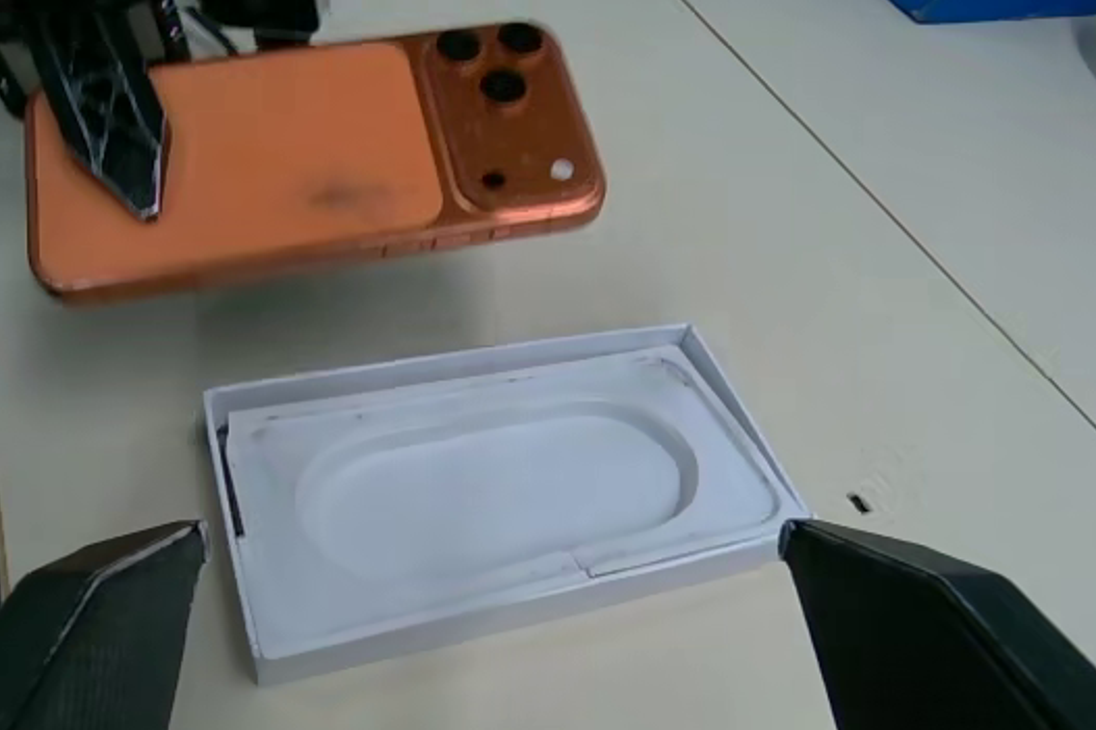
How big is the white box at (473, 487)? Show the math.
Actual span ≈ 19.0 cm
Edges: (227, 539), (756, 429)
Span in the image = √((756 - 227)² + (539 - 429)²) = 540 px
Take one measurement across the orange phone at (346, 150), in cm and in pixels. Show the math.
Actual span ≈ 16.0 cm
Edges: (27, 198), (582, 115)
Span in the image = √((582 - 27)² + (198 - 115)²) = 561 px
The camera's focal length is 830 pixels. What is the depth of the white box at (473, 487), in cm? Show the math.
Depth = focal length × actual span / span in the image = 830 × 19.0 / 540 = 29.2 cm
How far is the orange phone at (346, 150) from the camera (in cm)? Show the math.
Depth = focal length × actual span / span in the image = 830 × 16.0 / 561 = 23.7 cm
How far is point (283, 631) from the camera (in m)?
0.238
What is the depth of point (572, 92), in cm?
25.0
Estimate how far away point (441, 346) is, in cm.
31.9
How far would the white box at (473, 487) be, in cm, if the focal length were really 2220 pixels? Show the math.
Depth = focal length × actual span / span in the image = 2220 × 19.0 / 540 = 78.1 cm
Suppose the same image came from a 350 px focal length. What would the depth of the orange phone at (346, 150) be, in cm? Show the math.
Depth = focal length × actual span / span in the image = 350 × 16.0 / 561 = 10.0 cm
